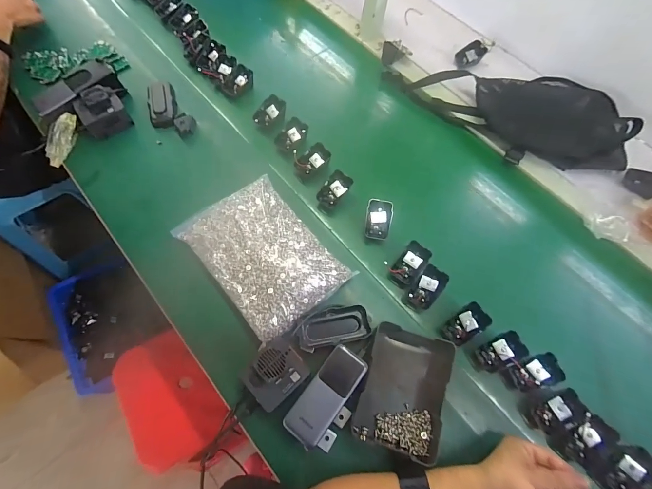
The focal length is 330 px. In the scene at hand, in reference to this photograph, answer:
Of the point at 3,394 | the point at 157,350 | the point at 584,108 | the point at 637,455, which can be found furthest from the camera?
the point at 3,394

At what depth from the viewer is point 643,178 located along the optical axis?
0.655 meters

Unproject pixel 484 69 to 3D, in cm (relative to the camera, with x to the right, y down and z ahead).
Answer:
(38.1, -42.1, 78.3)

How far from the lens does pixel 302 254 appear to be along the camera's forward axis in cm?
50.9

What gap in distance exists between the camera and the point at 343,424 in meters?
0.465

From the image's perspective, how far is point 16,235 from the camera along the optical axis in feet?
3.109

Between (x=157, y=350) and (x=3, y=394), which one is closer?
(x=157, y=350)

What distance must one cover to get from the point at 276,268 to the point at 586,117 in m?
0.665

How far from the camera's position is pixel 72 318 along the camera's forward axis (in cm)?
105.9

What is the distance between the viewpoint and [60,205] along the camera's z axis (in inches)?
51.51

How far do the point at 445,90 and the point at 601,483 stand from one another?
750mm

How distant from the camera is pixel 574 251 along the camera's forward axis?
64.7cm

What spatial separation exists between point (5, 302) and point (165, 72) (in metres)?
0.829

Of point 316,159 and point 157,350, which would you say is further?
point 157,350

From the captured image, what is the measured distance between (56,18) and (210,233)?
29.18 inches

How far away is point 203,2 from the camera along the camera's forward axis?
3.371 feet

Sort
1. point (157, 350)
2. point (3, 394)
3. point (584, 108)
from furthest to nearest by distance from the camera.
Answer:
point (3, 394) → point (157, 350) → point (584, 108)

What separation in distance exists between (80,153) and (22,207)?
51.4 centimetres

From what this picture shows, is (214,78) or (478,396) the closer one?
(478,396)

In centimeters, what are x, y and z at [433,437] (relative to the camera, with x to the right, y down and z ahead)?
(14.9, 26.8, 45.2)

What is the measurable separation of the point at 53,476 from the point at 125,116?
45.53 inches

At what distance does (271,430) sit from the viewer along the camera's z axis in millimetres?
468

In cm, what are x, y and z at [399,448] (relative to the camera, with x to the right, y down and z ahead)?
(10.1, 27.9, 44.6)
